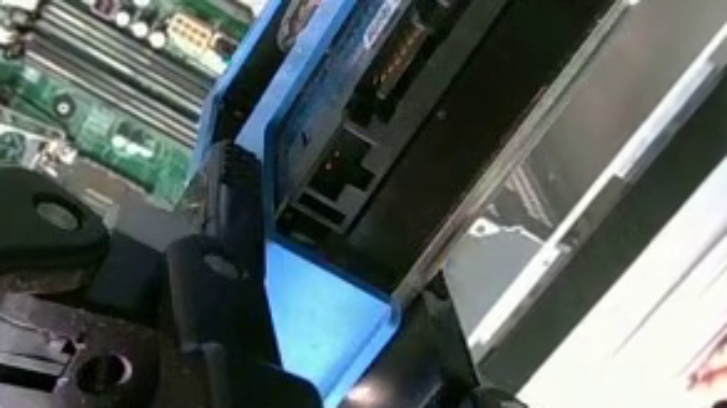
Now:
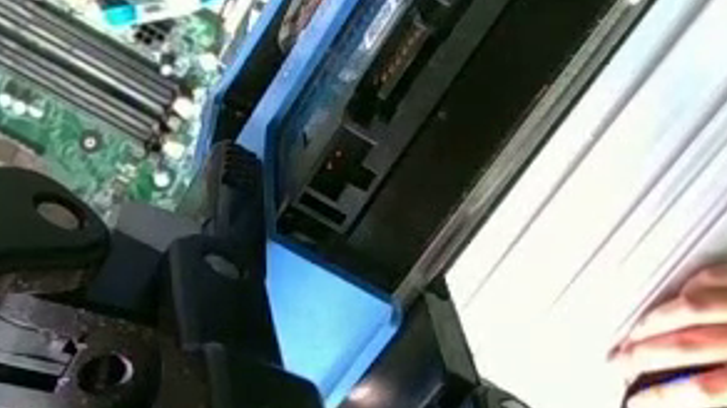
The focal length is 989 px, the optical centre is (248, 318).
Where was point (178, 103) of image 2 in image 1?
hidden
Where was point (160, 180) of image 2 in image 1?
hidden
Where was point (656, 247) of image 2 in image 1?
out of view
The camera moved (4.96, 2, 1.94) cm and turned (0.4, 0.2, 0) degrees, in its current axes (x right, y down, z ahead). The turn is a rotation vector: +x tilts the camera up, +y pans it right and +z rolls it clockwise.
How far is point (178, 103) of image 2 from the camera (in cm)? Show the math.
In image 1: hidden, so can't triangulate
Estimated depth ≈ 45.5 cm
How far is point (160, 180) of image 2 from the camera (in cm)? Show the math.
In image 1: hidden, so can't triangulate
Estimated depth ≈ 48.9 cm
